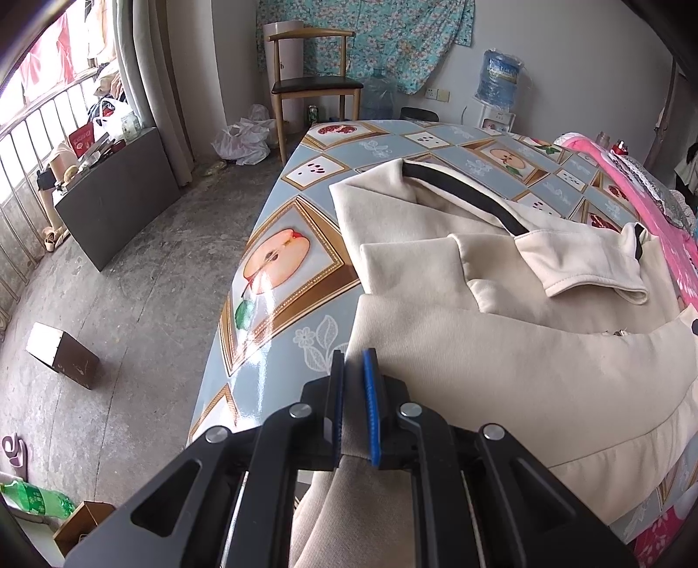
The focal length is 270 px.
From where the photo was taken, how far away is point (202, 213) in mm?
995

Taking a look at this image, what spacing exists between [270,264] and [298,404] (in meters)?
0.154

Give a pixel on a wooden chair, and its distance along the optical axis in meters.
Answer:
(314, 88), 0.911 meters

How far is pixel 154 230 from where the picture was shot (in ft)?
3.103

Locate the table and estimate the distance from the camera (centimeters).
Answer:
(278,263), 21.1 centimeters

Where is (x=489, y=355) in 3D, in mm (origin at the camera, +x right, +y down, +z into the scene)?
(74, 33, 125)

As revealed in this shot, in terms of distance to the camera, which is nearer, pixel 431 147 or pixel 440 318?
pixel 440 318

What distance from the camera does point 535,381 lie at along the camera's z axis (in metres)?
0.117

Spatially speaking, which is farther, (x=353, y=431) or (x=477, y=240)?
(x=477, y=240)

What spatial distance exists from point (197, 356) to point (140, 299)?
14.59 inches

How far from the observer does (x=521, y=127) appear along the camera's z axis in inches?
55.32

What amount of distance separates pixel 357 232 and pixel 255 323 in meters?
0.102

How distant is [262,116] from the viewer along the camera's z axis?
125.8cm

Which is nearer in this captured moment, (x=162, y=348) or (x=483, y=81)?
(x=162, y=348)

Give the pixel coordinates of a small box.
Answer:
(60, 358)

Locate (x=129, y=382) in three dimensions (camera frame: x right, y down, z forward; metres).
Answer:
(-0.656, 0.265, 0.564)

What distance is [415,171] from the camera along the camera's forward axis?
211mm

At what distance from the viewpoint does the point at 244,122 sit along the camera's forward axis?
116.9 centimetres

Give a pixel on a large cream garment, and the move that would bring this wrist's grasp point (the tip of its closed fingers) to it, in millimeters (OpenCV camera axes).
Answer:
(502, 350), offset (84, -4, -4)

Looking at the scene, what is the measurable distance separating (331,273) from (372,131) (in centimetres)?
31.4

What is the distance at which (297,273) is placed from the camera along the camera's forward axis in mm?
198
